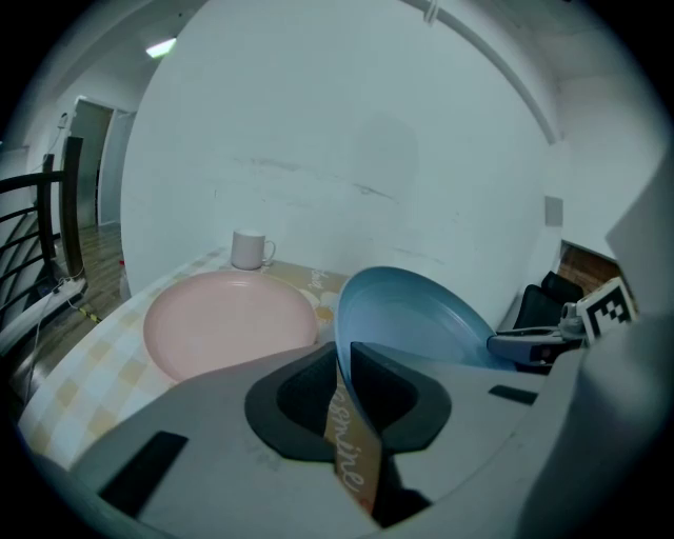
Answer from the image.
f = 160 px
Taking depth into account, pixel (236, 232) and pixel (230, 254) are 4.7 inches apart.
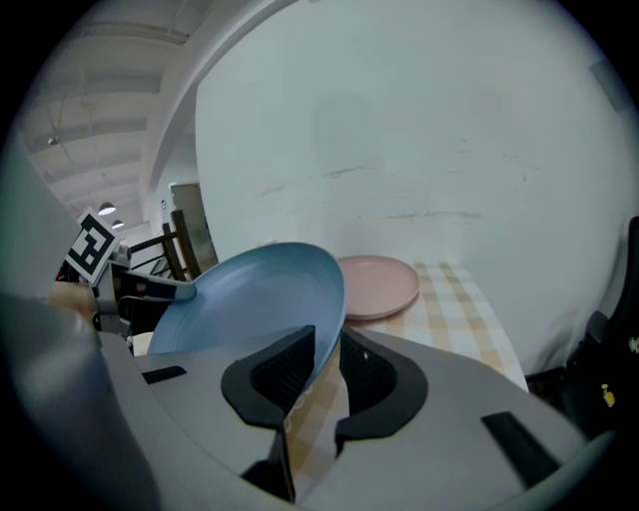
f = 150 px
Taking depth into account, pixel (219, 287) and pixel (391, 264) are 14.9 inches apart.
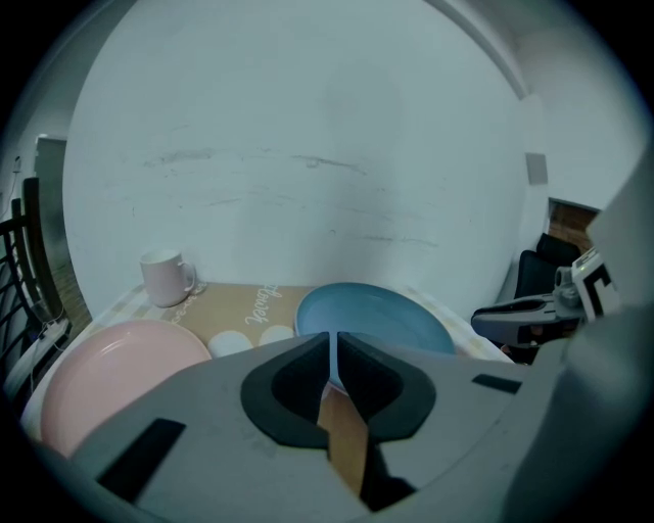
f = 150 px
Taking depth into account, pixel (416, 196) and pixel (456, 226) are 8.7 inches apart.
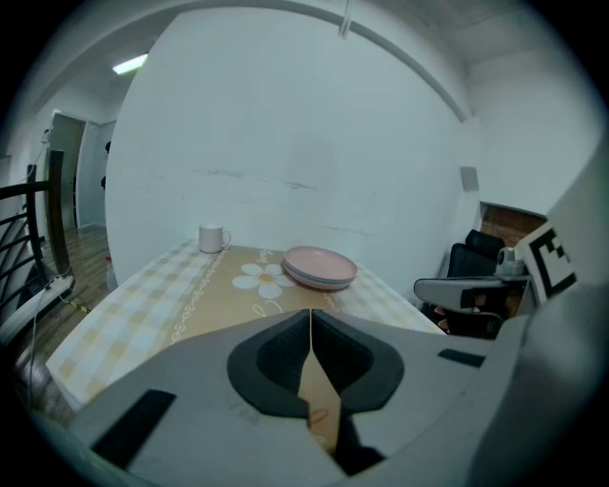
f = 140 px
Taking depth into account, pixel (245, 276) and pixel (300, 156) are 19.1 inches apart.
